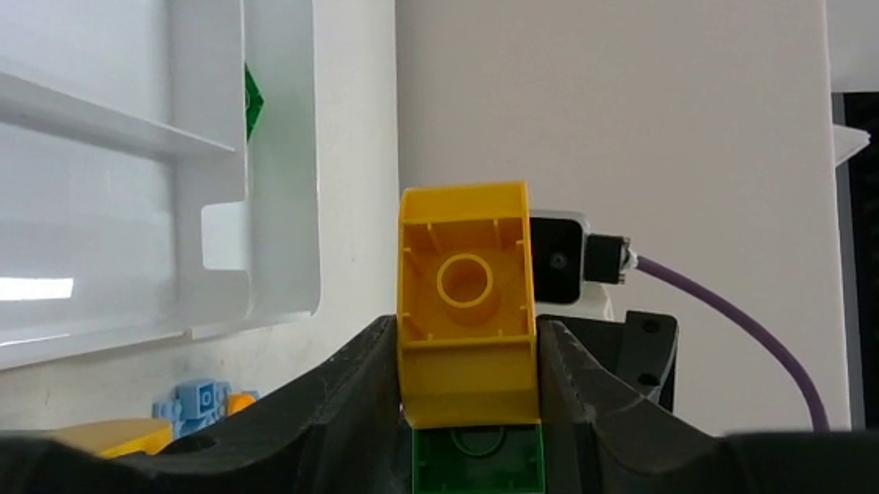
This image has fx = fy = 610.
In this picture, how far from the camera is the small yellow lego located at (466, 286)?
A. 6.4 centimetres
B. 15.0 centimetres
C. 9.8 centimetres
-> B
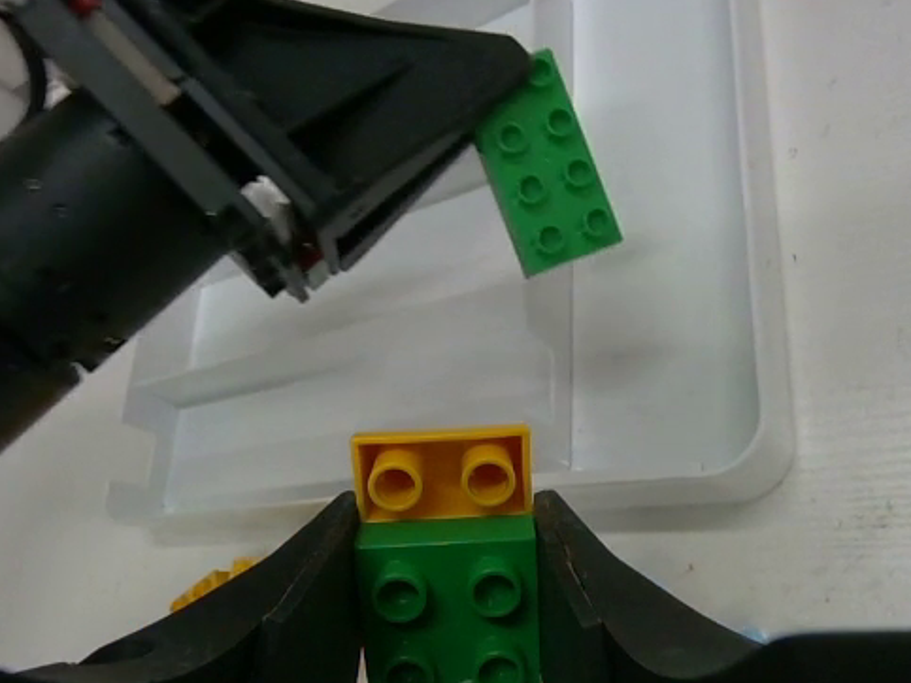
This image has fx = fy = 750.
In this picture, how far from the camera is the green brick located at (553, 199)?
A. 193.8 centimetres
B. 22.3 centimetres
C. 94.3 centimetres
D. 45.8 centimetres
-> B
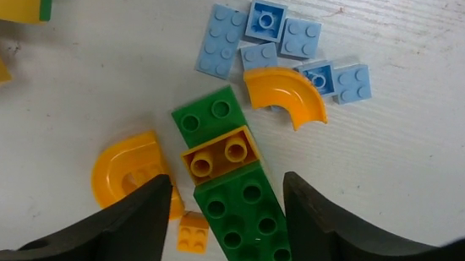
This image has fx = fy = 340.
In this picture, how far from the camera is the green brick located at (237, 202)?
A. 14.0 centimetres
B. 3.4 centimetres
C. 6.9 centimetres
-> A
